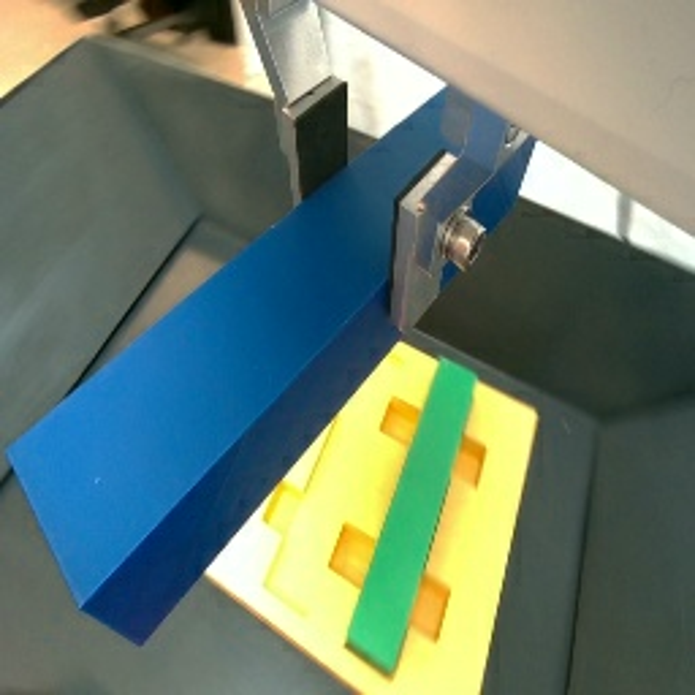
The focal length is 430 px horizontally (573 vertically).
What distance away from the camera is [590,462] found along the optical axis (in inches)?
17.15

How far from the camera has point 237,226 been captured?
1.863ft

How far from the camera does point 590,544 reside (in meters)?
0.390

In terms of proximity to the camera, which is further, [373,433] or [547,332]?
[547,332]

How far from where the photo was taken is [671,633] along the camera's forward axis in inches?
12.39

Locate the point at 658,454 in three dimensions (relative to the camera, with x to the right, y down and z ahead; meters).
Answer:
(0.293, 0.074, 0.386)

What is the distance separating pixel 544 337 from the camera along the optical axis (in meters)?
0.430

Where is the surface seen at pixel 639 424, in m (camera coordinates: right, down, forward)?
(0.295, 0.058, 0.413)

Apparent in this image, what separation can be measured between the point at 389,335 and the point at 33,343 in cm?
45.4

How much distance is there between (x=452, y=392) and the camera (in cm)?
37.9

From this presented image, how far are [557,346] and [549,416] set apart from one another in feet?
0.213

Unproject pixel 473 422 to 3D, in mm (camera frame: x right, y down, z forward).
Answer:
(126, 53, 397)

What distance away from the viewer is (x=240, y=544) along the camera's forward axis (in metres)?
0.355

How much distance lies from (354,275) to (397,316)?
0.058 feet

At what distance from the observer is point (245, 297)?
133mm

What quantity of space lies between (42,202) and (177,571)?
1.599 feet

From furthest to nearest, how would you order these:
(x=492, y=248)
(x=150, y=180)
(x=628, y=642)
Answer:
1. (x=150, y=180)
2. (x=492, y=248)
3. (x=628, y=642)

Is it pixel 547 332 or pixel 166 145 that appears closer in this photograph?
pixel 547 332

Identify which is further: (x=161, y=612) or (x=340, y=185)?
(x=340, y=185)

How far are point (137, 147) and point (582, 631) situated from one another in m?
0.624

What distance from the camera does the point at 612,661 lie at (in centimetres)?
33.2

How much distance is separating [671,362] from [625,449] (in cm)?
7.5

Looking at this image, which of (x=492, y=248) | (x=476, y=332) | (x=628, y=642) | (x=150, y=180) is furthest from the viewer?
(x=150, y=180)
